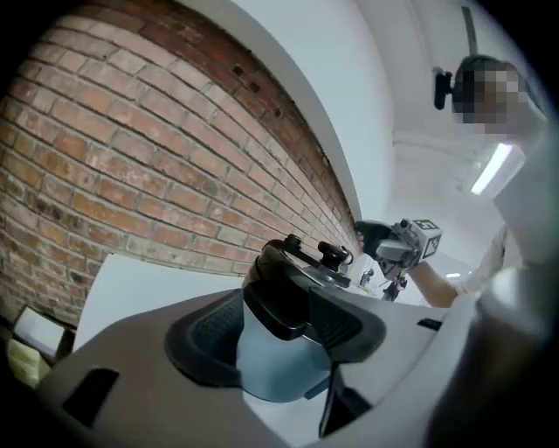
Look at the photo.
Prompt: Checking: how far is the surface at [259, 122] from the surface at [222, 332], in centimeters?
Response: around 49.8 centimeters

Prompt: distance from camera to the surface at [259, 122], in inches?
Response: around 14.5 inches

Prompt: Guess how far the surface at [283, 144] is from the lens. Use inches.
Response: around 17.9 inches

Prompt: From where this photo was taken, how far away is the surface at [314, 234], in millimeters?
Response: around 846 millimeters

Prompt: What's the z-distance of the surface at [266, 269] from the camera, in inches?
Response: around 6.6 inches

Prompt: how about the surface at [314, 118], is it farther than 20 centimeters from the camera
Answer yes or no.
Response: yes

